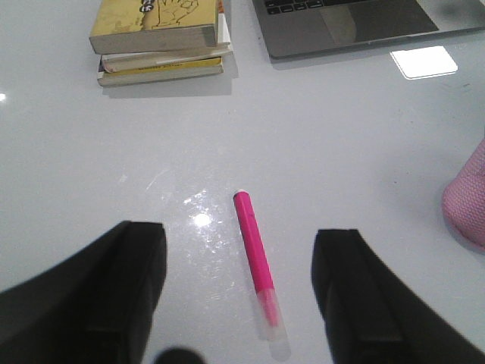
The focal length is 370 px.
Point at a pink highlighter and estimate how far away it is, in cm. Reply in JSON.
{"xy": [253, 244], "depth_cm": 31.4}
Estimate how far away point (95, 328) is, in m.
0.07
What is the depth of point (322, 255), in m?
0.10
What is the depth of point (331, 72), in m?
0.46
